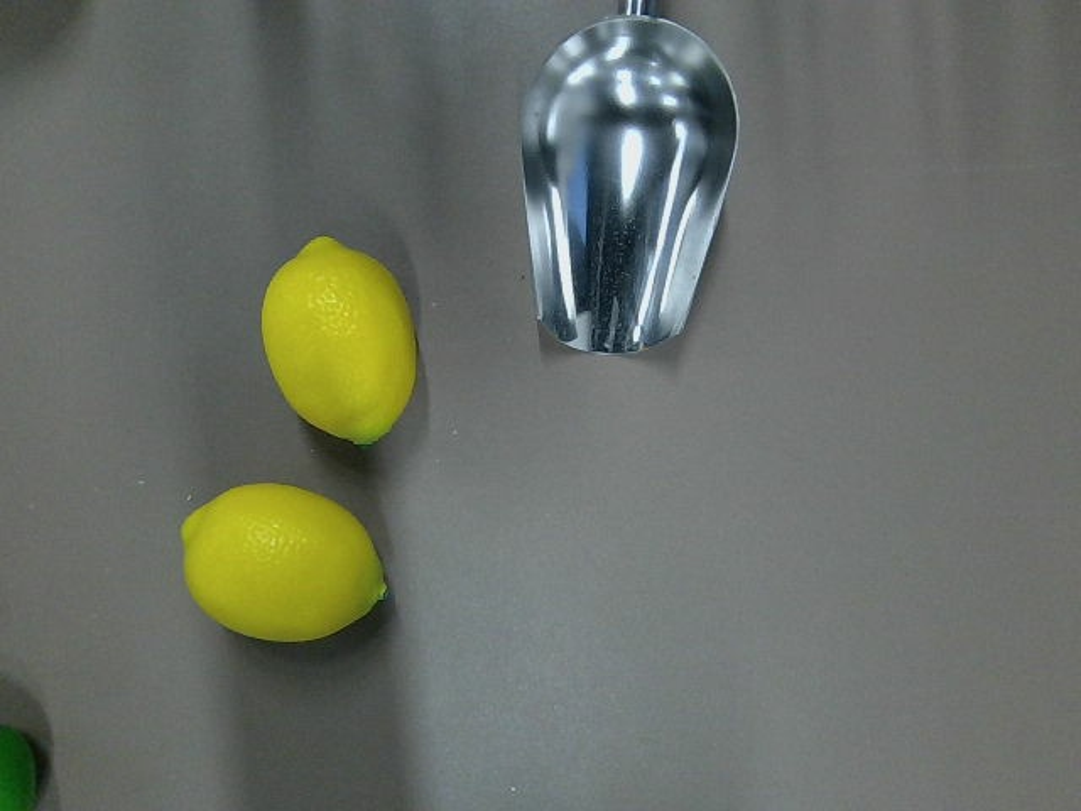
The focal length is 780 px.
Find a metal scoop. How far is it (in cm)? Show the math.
Pixel: (629, 110)
Endpoints: (524, 176), (728, 176)
Size in the image = 728 - 524 = 204 px
Real size: about 9.3 cm
Depth = focal length * real size / size in the image = 780 * 9.3 / 204 = 35.6 cm
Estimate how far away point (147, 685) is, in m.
0.390
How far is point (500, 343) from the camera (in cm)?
38.7
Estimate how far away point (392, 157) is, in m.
0.382
